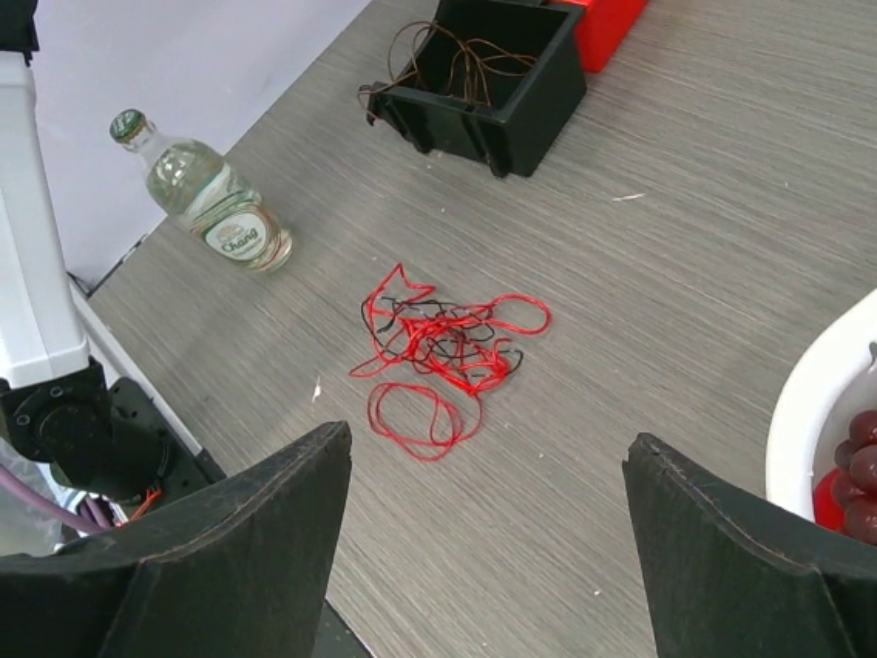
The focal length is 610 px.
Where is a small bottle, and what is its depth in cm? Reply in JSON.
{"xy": [193, 184], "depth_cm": 46.8}
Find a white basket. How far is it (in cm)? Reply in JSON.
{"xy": [859, 366], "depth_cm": 23.4}
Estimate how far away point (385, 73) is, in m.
0.623
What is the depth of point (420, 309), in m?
0.488
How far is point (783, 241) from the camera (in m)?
0.416
